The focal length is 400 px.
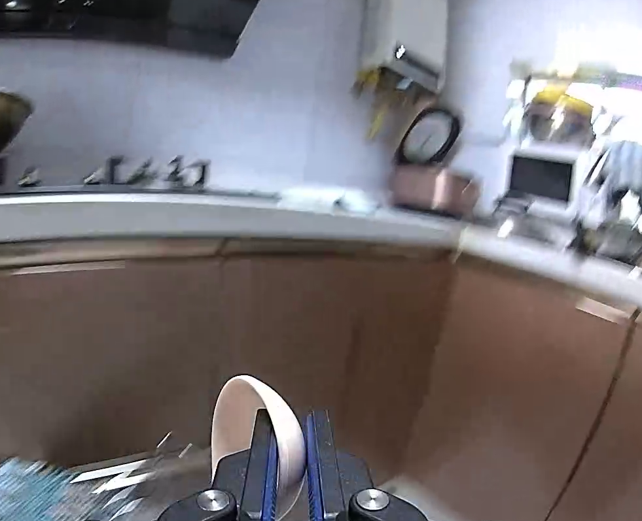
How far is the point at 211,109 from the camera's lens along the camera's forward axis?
1.047m

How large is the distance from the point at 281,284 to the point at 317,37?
99.4 centimetres

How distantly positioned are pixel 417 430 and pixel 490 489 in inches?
10.37

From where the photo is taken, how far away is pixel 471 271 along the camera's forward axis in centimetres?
89.8

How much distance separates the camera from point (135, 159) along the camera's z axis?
94.2 cm

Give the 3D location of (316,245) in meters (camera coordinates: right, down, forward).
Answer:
(-0.007, -0.024, 0.640)

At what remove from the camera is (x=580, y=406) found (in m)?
0.671

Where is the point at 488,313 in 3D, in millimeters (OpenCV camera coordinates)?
(383, 111, 860)

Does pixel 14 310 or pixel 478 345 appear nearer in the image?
pixel 14 310

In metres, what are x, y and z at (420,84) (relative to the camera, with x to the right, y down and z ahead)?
(0.367, -0.653, 1.352)

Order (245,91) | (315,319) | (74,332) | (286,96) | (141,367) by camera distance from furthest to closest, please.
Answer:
1. (286,96)
2. (245,91)
3. (315,319)
4. (141,367)
5. (74,332)

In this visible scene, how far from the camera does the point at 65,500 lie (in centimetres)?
33.9

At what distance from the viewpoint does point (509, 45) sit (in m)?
1.312

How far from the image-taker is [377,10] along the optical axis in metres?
1.247

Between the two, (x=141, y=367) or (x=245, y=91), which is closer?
(x=141, y=367)

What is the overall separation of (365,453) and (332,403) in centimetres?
24.2

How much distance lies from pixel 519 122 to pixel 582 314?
0.918m

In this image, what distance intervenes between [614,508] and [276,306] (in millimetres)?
827

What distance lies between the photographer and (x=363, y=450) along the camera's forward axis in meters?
0.877

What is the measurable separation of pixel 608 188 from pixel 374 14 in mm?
961

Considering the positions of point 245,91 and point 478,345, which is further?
point 245,91

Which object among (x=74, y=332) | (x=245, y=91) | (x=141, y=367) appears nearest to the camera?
(x=74, y=332)

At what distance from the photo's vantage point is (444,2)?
1.350 metres
